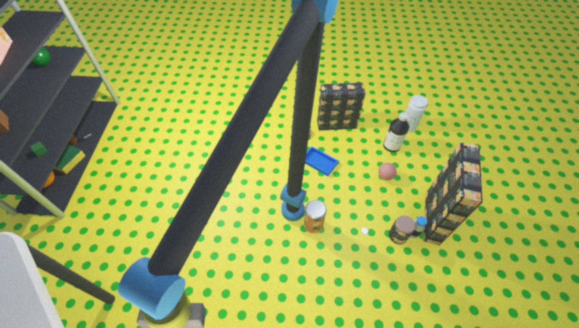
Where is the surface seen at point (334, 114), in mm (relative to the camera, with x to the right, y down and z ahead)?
(177, -193, 1309)

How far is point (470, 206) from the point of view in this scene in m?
0.887

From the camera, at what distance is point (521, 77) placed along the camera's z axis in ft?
5.187

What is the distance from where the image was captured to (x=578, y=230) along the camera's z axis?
113.7 centimetres

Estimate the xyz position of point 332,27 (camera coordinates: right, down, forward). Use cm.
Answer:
(23.3, -73.2, 180.3)

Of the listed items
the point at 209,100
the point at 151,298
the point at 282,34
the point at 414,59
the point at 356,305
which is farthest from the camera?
the point at 414,59

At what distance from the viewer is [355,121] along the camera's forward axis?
1350 mm

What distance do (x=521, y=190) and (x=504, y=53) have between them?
829 mm

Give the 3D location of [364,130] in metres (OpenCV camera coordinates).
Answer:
(0.309, -0.140, 1.389)

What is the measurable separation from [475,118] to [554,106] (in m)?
0.380

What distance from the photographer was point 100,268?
1.055 meters

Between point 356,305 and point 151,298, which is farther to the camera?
point 356,305

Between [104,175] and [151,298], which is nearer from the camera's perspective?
[151,298]

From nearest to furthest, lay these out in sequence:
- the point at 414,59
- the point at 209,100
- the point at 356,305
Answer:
the point at 356,305, the point at 209,100, the point at 414,59

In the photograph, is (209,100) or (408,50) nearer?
(209,100)

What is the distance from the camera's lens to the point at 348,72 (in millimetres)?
1594

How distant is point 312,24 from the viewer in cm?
58.6

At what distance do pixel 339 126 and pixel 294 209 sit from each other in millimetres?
440

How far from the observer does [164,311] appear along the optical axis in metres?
0.472

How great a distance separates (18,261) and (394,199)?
1.050 meters

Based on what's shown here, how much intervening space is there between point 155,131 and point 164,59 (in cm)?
46.3

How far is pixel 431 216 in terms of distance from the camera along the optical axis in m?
1.076

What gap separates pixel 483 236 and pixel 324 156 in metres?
0.606
